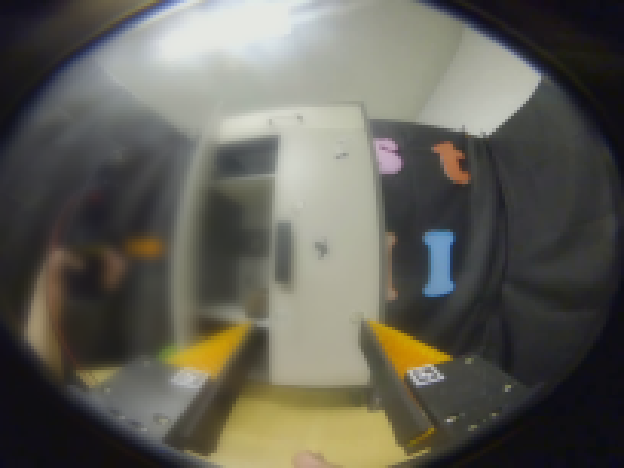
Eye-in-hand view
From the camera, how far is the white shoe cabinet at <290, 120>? 61.4 cm.
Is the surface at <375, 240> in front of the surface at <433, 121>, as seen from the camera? Yep.
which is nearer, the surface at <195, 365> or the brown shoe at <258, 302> The surface at <195, 365>.
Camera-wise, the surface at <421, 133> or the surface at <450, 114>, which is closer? The surface at <421, 133>.
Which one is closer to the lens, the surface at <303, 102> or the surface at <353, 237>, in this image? The surface at <353, 237>.
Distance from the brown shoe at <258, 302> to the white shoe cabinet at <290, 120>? 66.9 cm.
